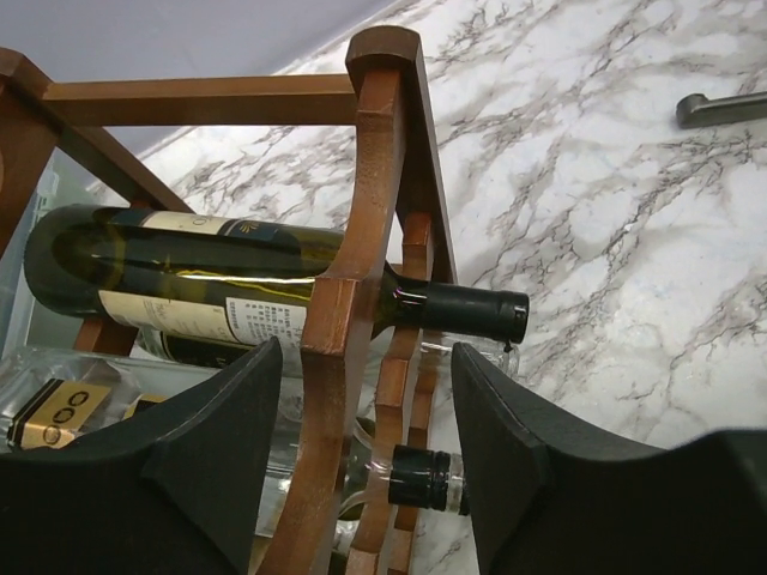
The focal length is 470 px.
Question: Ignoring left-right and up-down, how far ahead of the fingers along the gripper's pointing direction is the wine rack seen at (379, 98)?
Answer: ~9.6 cm.

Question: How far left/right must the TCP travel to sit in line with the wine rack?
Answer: 0.4 cm to the right.

